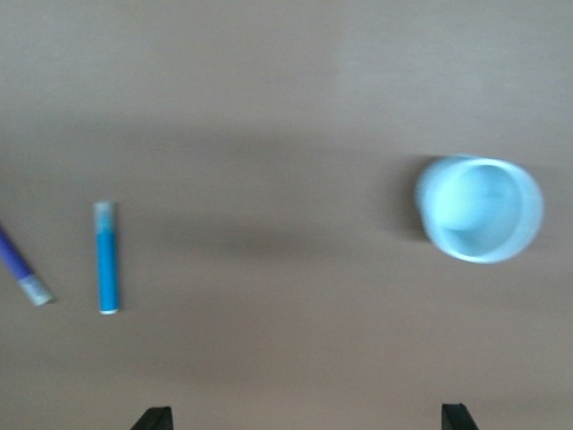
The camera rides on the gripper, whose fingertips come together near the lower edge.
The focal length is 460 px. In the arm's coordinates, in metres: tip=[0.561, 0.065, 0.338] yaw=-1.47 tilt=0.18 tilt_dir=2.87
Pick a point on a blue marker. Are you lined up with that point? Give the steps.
Blue marker: pixel (107, 258)
Where the gripper would land: (345, 214)
Offset right in the image ≈ -0.263 m
Offset up in the image ≈ -0.048 m
Image right, in the arm's axes = (cos(yaw), sin(yaw)) = (cos(-1.47), sin(-1.47)) = (0.101, -0.995)
Image up, in the arm's axes = (-sin(yaw), cos(yaw)) = (0.995, 0.101)
Move = offset right · image right + offset up · image up = -0.263 · (0.101, -0.995) + (-0.048) · (0.995, 0.101) = (-0.074, 0.257) m
Goal = tip + move = (0.561, 0.065) + (-0.074, 0.257) = (0.487, 0.322) m
Distance to move = √((-0.074)² + 0.257²) = 0.267 m
Lined up (within 0.02 m)? 0.267 ≥ 0.02, so no
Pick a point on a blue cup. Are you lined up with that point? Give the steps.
Blue cup: pixel (481, 210)
Where the gripper would land: (345, 214)
Offset right in the image ≈ 0.141 m
Offset up in the image ≈ 0.007 m
Image right, in the arm's axes = (cos(yaw), sin(yaw)) = (cos(-1.47), sin(-1.47)) = (0.101, -0.995)
Image up, in the arm's axes = (-sin(yaw), cos(yaw)) = (0.995, 0.101)
Move = offset right · image right + offset up · image up = 0.141 · (0.101, -0.995) + 0.007 · (0.995, 0.101) = (0.021, -0.140) m
Goal = tip + move = (0.561, 0.065) + (0.021, -0.140) = (0.582, -0.075) m
Distance to move = √(0.021² + (-0.140)²) = 0.142 m
Lined up (within 0.02 m)? 0.142 ≥ 0.02, so no
